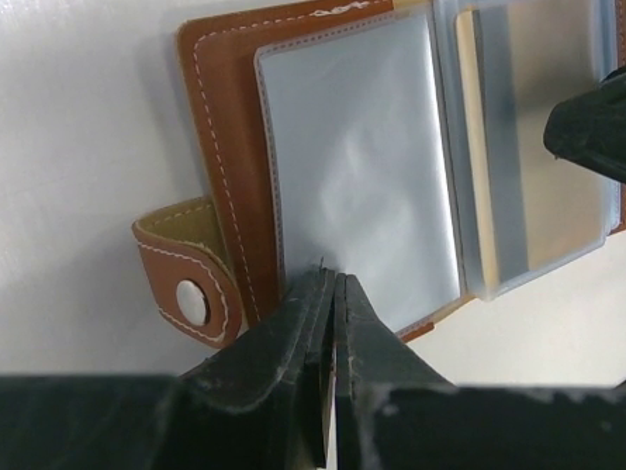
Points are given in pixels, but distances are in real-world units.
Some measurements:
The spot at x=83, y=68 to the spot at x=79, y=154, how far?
It's about 1.9 cm.
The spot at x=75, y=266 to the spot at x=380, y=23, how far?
It's about 9.5 cm.
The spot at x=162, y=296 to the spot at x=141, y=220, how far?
It's about 1.9 cm.
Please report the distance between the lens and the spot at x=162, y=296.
The camera is 13.5 cm from the spot at x=162, y=296.
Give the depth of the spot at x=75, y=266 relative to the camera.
Maybe 13.0 cm.
